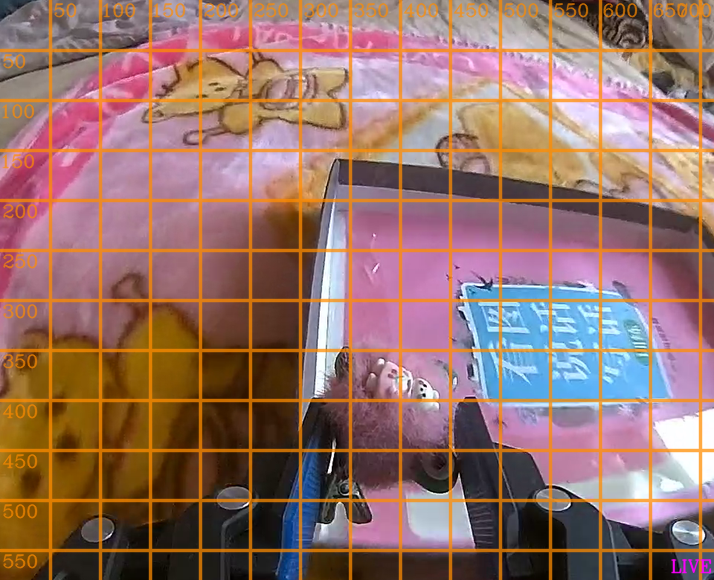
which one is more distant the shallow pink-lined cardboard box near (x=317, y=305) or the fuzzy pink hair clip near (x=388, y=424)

My answer is the shallow pink-lined cardboard box.

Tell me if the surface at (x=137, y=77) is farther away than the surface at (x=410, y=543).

Yes

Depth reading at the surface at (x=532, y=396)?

The camera is 21.3 cm from the surface at (x=532, y=396).

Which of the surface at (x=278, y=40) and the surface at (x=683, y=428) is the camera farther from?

the surface at (x=278, y=40)

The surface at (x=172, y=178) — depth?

I'd estimate 31.2 cm.

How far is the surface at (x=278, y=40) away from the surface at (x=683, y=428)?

Straight line: 58.8 cm.

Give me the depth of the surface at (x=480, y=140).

It's 40.0 cm away.

